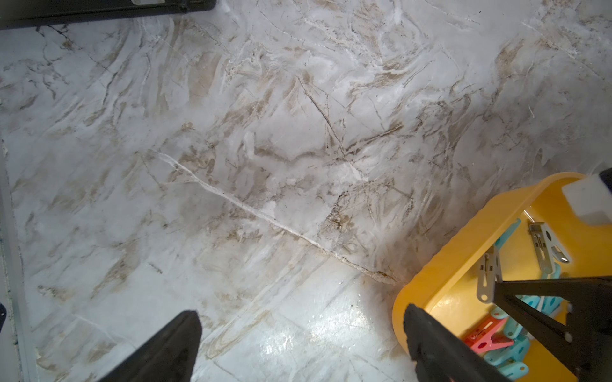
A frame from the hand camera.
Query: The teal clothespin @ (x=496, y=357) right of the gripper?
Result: Yes
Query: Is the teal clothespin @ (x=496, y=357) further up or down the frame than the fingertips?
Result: The teal clothespin @ (x=496, y=357) is further down in the frame.
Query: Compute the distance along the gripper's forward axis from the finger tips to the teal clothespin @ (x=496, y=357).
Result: About 7.3 cm, forward only.
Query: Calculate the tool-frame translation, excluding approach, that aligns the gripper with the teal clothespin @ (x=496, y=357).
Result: Shift 21.2 cm to the right and 16.6 cm down.
